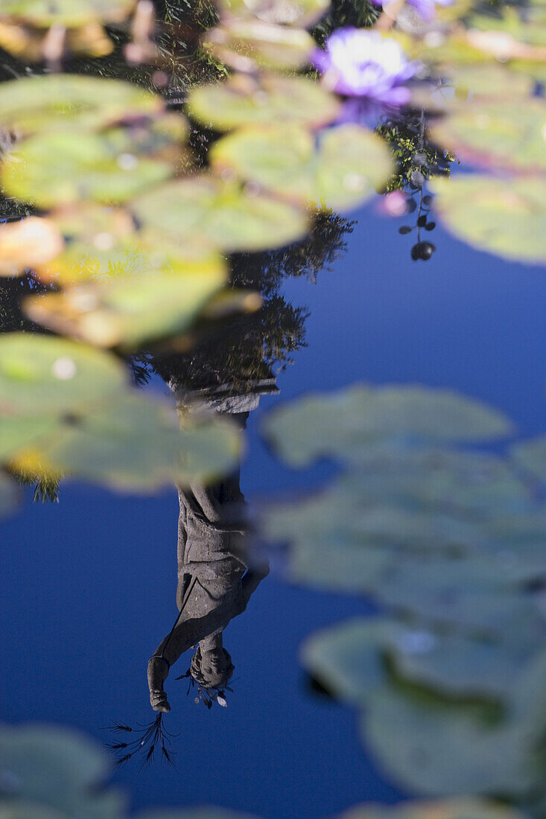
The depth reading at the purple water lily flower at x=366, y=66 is 136.0 cm.
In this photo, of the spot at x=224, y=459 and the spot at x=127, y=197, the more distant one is the spot at x=127, y=197.
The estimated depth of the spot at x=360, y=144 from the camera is 118.2 cm.
